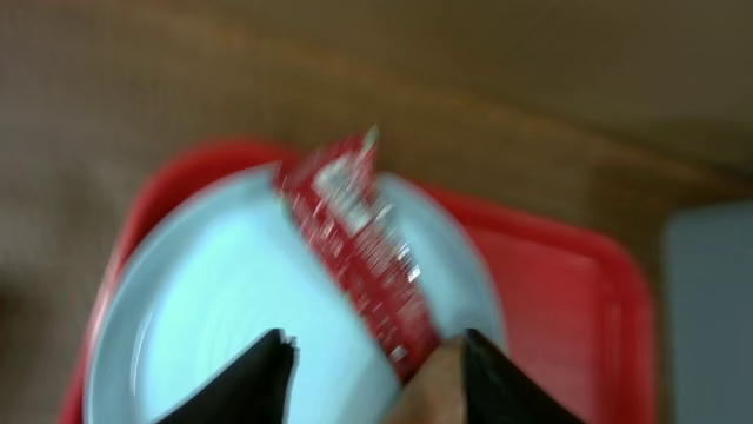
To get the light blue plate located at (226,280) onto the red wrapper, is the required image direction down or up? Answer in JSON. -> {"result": "up"}
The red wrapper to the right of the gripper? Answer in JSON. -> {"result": false}
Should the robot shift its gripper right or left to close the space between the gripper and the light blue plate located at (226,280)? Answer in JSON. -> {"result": "left"}
